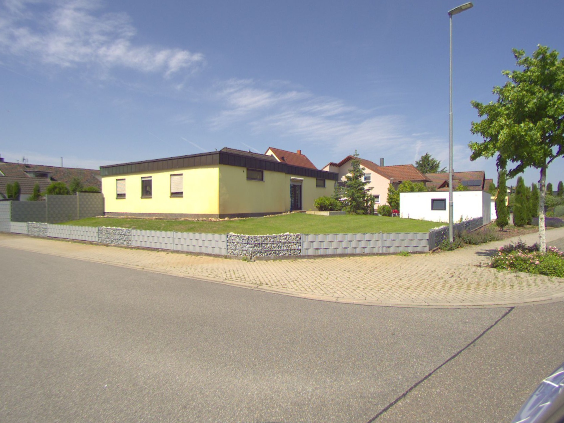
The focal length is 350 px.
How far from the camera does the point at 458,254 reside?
10.7 meters

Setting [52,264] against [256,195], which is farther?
[256,195]

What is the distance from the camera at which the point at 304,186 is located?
86.2 ft

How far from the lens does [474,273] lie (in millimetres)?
8123

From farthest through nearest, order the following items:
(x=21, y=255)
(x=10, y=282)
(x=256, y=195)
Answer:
(x=256, y=195) → (x=21, y=255) → (x=10, y=282)

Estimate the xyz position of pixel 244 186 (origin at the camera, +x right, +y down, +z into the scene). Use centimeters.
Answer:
(-222, -139, 2026)

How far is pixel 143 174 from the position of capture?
22.4 m

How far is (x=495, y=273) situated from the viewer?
8.07 metres

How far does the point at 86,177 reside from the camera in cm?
5311

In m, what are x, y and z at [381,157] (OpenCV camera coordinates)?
(17.63, -9.17, 62.22)

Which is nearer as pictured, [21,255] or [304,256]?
[304,256]

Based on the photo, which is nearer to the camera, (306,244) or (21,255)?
(306,244)

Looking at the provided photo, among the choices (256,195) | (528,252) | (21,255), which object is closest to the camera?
(528,252)

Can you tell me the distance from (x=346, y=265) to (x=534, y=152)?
5393 millimetres

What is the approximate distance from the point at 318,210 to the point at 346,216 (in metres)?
2.09

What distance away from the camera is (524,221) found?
24338mm

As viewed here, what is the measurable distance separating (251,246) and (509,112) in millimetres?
7583

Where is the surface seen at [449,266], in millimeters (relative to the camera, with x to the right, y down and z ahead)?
(4225, 1326, 8957)

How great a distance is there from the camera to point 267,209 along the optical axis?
72.8 ft

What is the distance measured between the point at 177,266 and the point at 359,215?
15232 millimetres

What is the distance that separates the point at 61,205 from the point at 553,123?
84.3ft

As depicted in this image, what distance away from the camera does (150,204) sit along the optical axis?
72.2 feet

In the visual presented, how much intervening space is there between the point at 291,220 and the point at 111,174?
46.9 ft
